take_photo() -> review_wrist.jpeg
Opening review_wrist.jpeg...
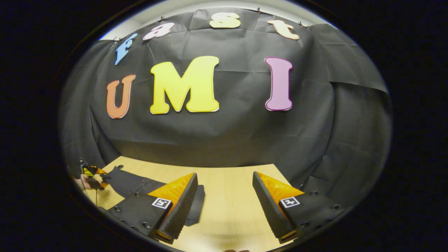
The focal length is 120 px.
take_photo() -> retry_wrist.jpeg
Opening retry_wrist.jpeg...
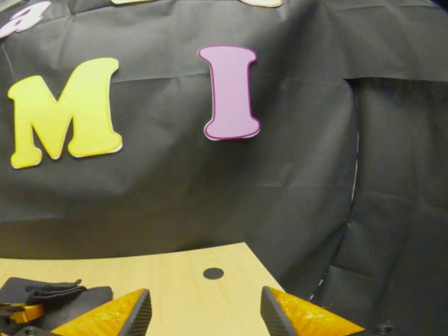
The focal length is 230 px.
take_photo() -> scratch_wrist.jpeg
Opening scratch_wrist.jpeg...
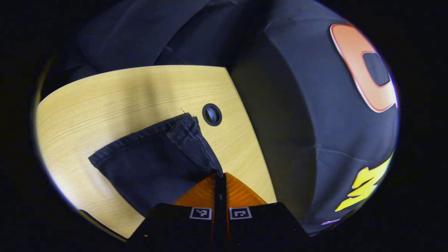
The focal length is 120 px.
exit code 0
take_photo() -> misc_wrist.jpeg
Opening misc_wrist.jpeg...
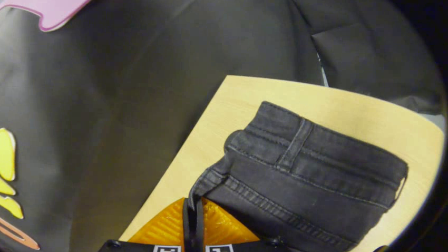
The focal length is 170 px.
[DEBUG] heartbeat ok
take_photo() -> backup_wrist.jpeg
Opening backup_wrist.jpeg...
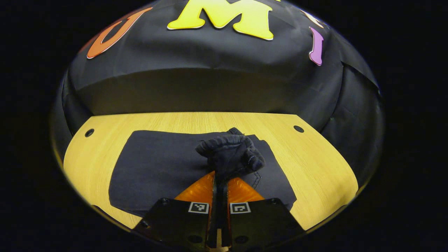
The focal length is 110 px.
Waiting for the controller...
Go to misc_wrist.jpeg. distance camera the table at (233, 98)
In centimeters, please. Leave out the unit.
38
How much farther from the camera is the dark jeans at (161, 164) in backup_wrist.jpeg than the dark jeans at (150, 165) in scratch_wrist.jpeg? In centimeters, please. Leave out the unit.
4
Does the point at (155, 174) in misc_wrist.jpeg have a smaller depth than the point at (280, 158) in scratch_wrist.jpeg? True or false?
false
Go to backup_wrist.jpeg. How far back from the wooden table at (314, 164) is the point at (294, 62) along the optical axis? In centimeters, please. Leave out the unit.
8
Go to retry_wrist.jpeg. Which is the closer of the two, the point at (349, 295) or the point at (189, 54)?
point at (189, 54)
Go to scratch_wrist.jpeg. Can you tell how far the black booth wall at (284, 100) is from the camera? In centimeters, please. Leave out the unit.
25
